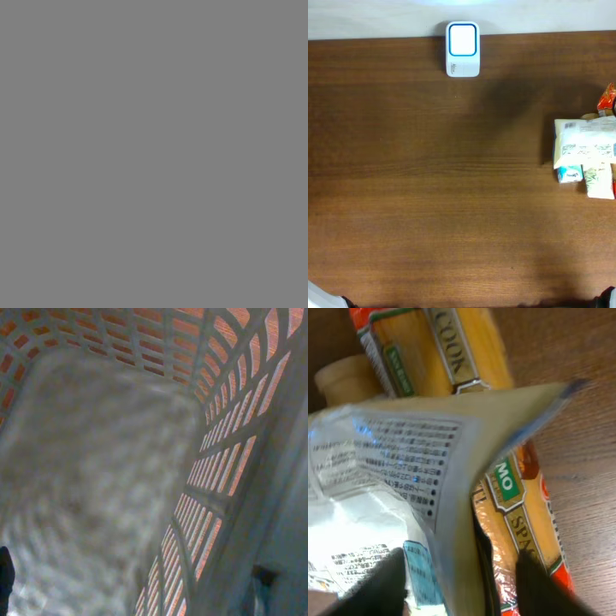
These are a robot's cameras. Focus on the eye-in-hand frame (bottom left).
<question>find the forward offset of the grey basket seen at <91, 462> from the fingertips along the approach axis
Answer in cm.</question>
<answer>19.0cm along the approach axis.</answer>
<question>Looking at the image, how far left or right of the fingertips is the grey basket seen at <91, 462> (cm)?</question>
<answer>Close to 6.3cm to the left.</answer>
